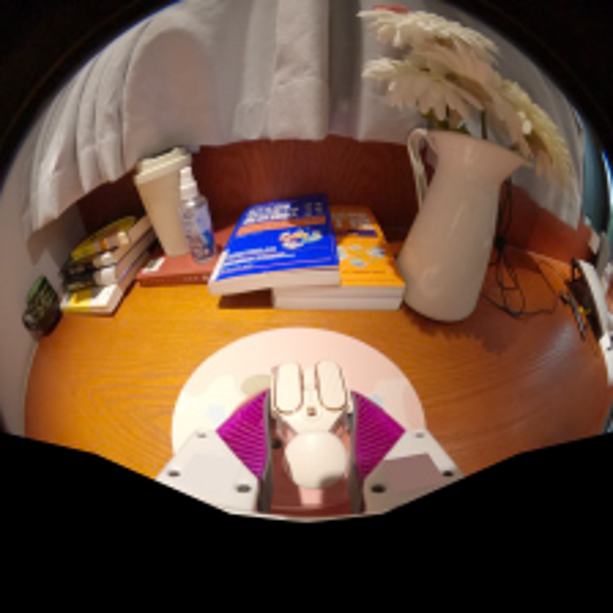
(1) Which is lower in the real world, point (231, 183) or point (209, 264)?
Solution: It's point (209, 264).
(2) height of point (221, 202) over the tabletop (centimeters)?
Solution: It's 6 centimetres up.
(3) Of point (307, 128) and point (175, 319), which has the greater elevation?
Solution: It's point (307, 128).
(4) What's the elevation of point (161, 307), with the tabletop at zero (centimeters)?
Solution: It's 0 centimetres up.
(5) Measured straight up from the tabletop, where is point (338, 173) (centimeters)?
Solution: It's 11 centimetres up.
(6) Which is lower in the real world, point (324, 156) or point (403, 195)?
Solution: Point (403, 195) is lower.
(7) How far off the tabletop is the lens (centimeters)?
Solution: It's 22 centimetres up.
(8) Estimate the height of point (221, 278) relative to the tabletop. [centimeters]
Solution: Its height is 5 centimetres.
